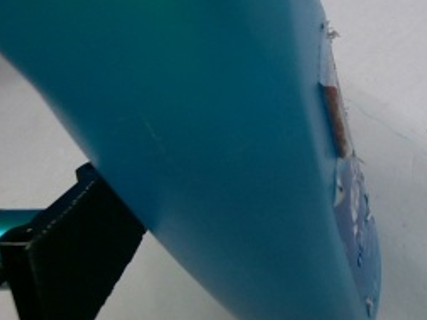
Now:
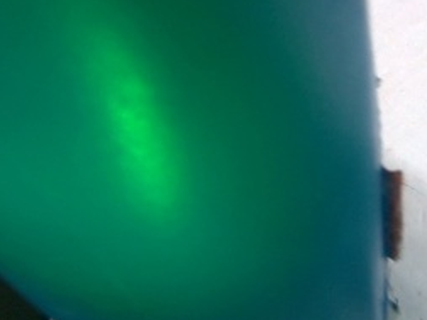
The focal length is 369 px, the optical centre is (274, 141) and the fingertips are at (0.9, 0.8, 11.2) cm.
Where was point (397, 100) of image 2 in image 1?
[397, 59]
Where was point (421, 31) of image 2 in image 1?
out of view
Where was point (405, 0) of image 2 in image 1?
out of view
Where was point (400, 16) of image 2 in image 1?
out of view
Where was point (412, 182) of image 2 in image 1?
[406, 132]
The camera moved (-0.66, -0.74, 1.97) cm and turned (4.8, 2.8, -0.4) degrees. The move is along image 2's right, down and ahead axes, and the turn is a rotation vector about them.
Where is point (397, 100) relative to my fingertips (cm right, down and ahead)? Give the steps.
Same point in image 1: (397, 59)
Lens distortion: small
Corrected for the turn = (397, 59) rotated by (-4.8, -2.8, 0.4) degrees = (376, 93)
Shift in x = 376 - 397 = -21 px
Pixels from centre = 376 - 274 = 102 px
Depth = (focal length * move right - pixels from centre * move ahead) / shift = (369 * (-0.66) - 102 * 1.97) / (-21) = (-243.54 - 200.94) / (-21) = -444.48 / (-21) = 21.2 cm
Right of the camera = (x - centre x) * depth / focal length = (397 - 274) * 21.2 / 369 = 7.1 cm
Down from the camera = (y - centre y) * depth / focal length = (100 - 141) * 21.2 / 369 = -2.4 cm
Offset = (right, down, depth) - fingertips = (7.1, -2.4, 21.2) - (0.9, 0.8, 11.2) = (6.2, -3.2, 10.0) cm
Is that point where the fingertips would close? no
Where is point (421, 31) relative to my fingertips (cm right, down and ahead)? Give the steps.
Same point in image 1: out of view, so can't triangulate
Depth by eye ≈ 26.4 cm
Right of the camera = (x - centre x) * depth / focal length = (421 - 274) * 26.4 / 369 = 10.5 cm
Down from the camera = (y - centre y) * depth / focal length = (31 - 141) * 26.4 / 369 = -7.9 cm
Offset = (right, down, depth) - fingertips = (10.5, -7.9, 26.4) - (0.9, 0.8, 11.2) = (9.6, -8.7, 15.2) cm
Is that point where the fingertips would close? no
